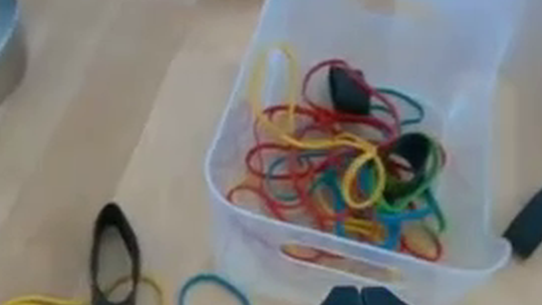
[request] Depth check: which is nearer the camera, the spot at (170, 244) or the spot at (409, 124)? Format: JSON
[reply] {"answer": "spot at (170, 244)"}
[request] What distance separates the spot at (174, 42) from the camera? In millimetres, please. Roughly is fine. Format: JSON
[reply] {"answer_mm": 444}
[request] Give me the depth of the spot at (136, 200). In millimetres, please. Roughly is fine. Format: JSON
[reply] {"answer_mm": 359}
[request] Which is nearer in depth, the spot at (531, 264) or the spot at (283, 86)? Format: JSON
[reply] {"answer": "spot at (531, 264)"}
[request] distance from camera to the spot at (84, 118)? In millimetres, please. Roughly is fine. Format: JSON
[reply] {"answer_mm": 391}
